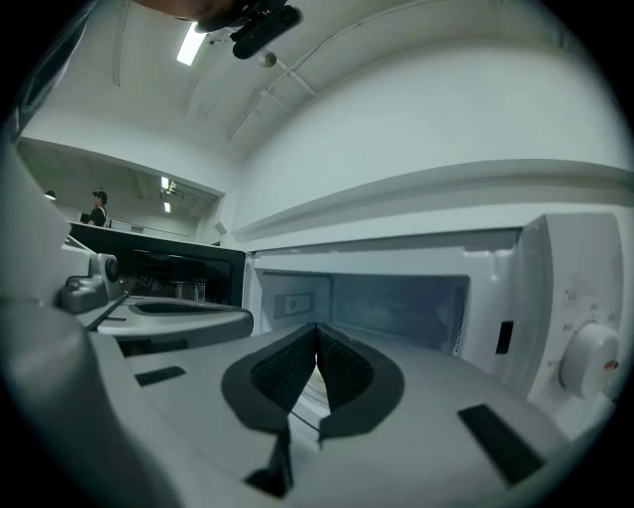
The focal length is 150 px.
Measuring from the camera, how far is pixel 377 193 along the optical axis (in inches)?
32.96

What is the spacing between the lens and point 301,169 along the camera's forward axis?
3.816 ft

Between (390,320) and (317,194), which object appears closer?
(390,320)

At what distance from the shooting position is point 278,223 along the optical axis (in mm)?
1482

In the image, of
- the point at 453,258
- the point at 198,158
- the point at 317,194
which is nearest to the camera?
the point at 453,258

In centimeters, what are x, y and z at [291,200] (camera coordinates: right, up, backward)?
(-20.3, 41.7, -117.7)

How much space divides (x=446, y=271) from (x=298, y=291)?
1.038ft

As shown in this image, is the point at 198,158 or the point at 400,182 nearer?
the point at 400,182

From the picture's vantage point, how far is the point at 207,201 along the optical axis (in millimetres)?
3421

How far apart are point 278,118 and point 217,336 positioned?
8.404 ft

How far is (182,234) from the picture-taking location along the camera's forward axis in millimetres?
4238

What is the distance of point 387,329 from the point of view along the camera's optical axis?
0.320 meters

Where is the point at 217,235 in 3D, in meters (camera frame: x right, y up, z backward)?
(-1.965, 0.322, -2.643)

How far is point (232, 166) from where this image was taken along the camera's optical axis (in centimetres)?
213.0

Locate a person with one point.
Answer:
[98, 209]

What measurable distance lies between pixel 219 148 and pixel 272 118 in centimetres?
103.9

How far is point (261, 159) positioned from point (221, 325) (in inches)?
89.38

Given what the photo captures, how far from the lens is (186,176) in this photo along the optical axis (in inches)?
63.83
